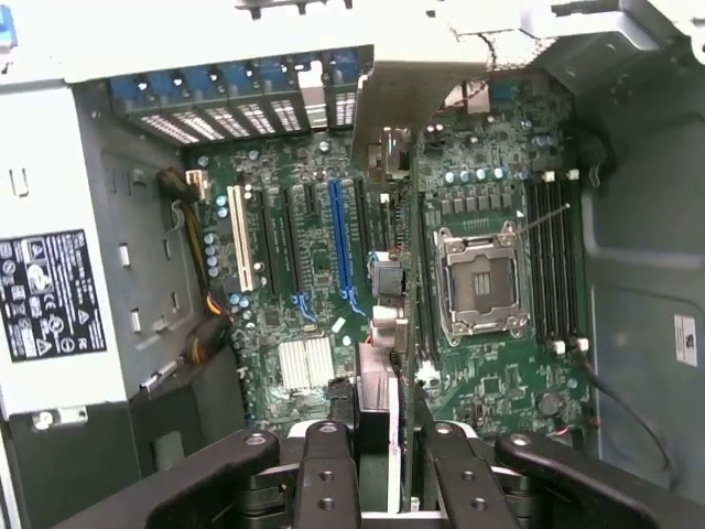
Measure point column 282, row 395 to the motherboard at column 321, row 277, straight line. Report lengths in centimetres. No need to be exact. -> Roughly 11 cm
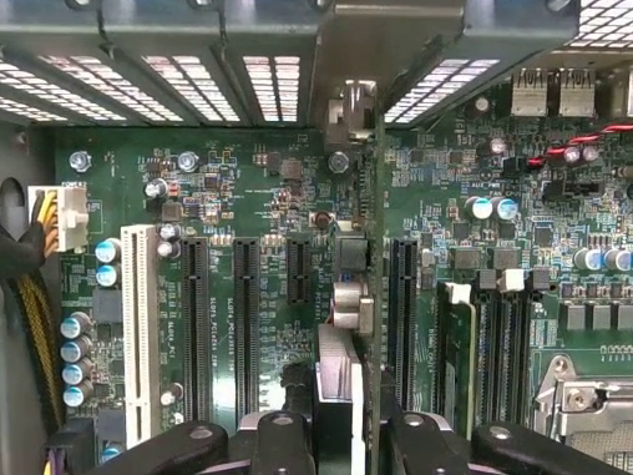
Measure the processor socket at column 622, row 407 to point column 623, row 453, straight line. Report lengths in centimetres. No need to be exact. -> Roughly 2 cm
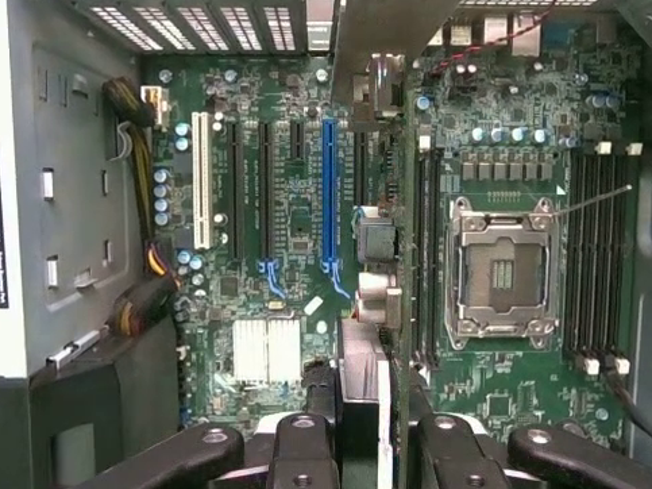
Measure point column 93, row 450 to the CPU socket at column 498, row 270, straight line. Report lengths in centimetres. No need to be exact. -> Roughly 26 cm
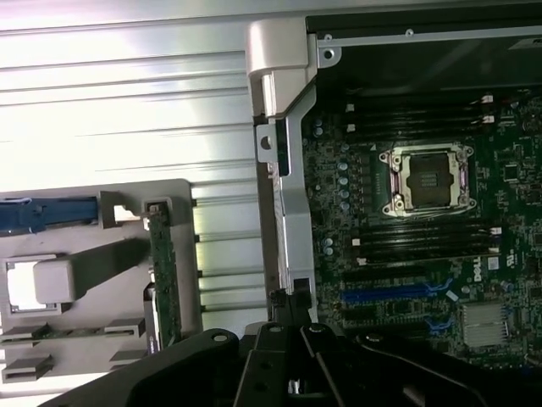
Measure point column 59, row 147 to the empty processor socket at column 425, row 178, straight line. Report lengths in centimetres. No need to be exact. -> Roughly 40 cm
